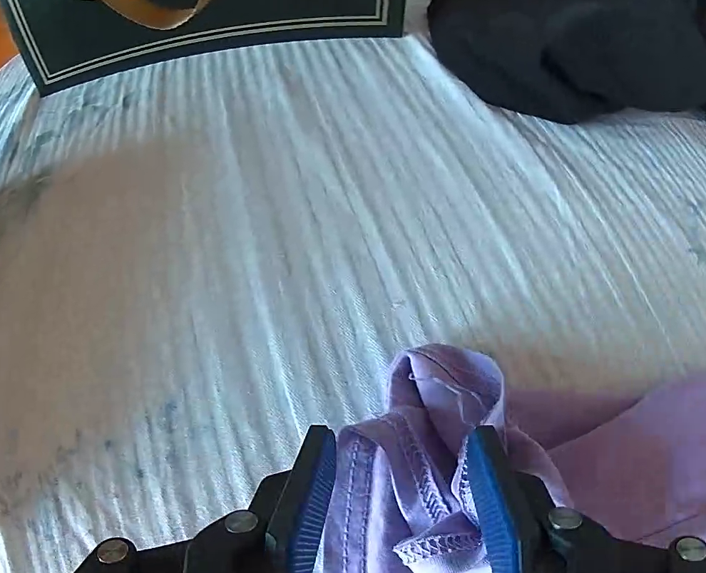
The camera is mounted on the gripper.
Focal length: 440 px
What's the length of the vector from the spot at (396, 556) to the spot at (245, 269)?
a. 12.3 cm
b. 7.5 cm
a
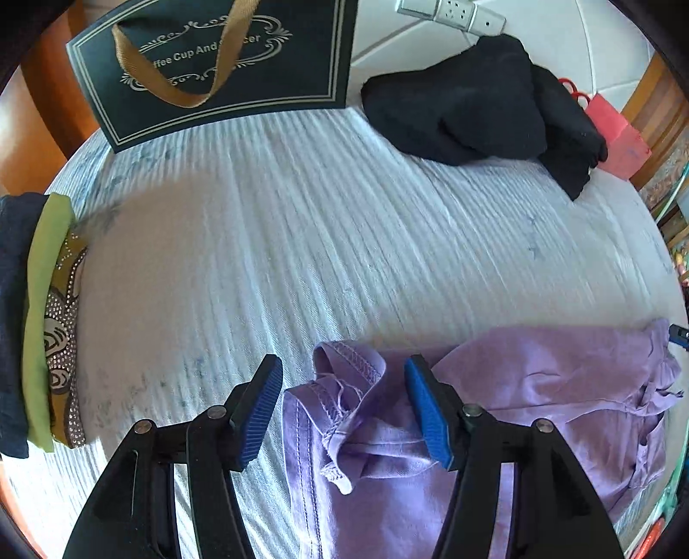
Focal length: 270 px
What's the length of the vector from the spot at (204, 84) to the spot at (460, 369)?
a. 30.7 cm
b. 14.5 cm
a
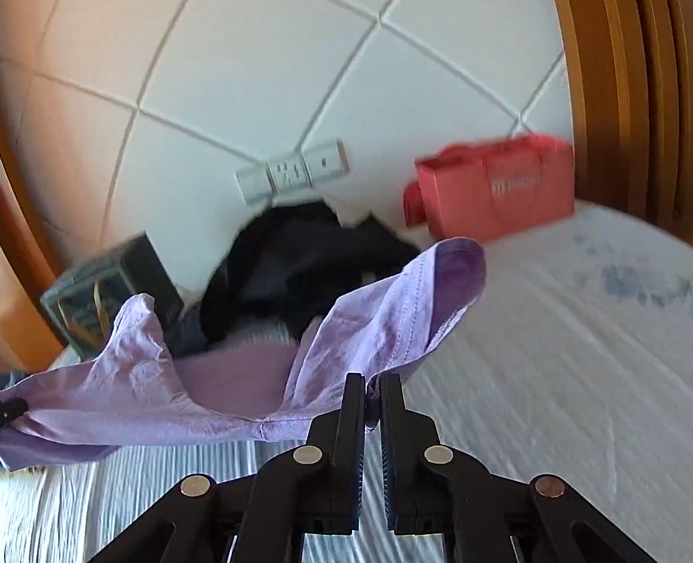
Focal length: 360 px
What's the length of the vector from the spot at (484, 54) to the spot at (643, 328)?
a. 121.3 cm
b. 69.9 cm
b
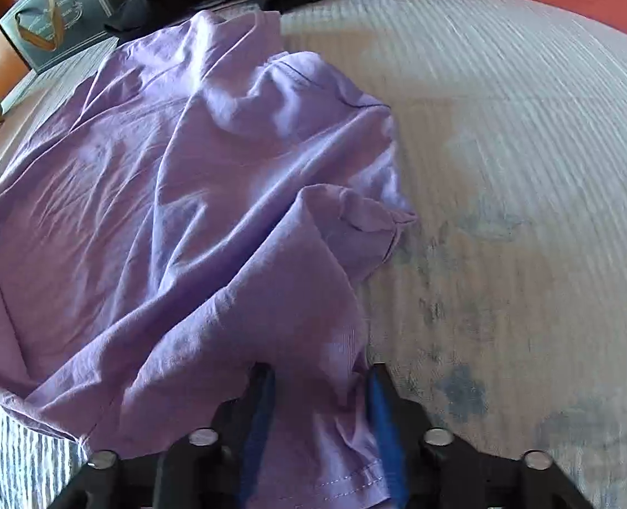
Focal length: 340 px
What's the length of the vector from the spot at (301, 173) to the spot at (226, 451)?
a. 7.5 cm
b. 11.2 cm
b
